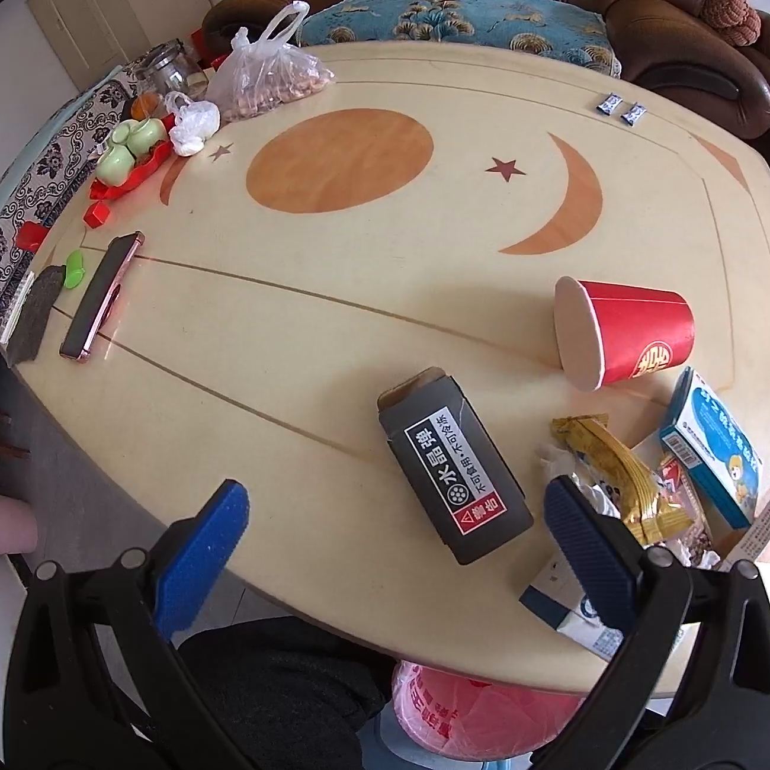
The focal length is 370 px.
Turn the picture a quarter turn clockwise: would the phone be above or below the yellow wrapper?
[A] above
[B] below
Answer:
A
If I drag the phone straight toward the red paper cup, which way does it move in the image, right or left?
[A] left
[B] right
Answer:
B
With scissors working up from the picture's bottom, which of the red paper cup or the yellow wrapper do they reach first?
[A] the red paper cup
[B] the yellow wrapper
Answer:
B
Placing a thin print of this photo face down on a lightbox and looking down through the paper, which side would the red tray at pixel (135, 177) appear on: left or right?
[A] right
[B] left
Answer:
A
